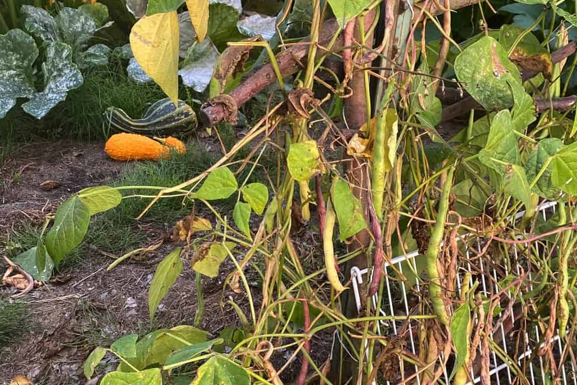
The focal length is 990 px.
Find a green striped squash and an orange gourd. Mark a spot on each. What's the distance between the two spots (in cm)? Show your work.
Green striped squash: pixel (155, 120), depth ≈ 231.0 cm
Orange gourd: pixel (141, 147), depth ≈ 224.9 cm
Gap in the image plane ≈ 7.5 cm
Depth gap = 231.0 - 224.9 = 6.1 cm
Distance = √(gap in the image plane² + depth gap²) = √(7.5² + 6.1²) = 9.7 cm
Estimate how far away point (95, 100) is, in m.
2.41
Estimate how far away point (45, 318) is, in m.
1.74
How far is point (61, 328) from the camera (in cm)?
171.4
